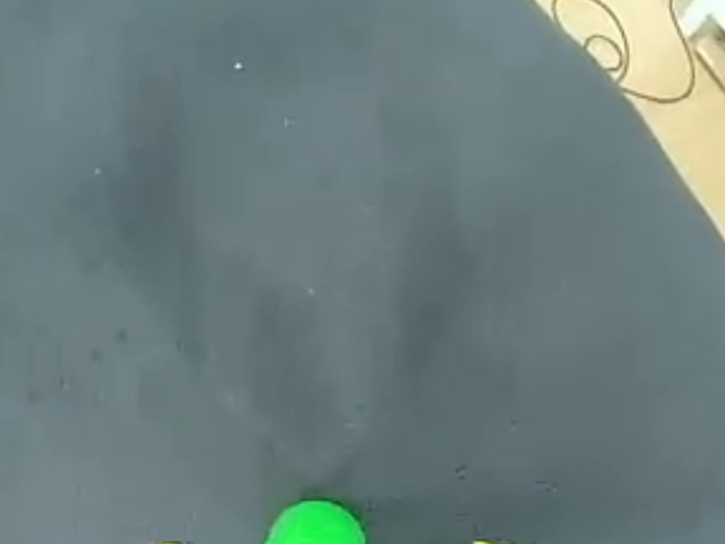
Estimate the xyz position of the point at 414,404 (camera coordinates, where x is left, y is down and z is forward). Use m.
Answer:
(-0.015, 0.037, 0.148)

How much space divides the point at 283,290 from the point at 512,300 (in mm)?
68

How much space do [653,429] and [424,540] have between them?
80 mm

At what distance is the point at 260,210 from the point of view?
162 millimetres

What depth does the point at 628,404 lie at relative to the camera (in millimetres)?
147

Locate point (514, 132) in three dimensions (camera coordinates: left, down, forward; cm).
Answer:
(-5.0, -4.8, 16.9)

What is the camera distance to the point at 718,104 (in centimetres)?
107.0

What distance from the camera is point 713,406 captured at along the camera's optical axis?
14.6 cm

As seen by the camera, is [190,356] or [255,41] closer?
[190,356]

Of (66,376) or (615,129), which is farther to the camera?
(615,129)

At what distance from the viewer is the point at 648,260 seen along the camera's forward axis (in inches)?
6.23

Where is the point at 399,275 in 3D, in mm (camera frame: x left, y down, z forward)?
(-11, 1, 157)

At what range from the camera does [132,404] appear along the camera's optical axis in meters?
0.147

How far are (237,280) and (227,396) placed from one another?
35mm

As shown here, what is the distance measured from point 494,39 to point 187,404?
0.535 ft

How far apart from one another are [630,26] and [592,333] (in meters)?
1.312

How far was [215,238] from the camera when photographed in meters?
0.160

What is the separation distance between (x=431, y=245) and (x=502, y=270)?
2.3cm

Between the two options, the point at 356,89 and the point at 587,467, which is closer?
the point at 587,467

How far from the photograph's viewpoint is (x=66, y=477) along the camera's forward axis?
0.141 m

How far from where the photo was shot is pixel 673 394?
0.147 meters
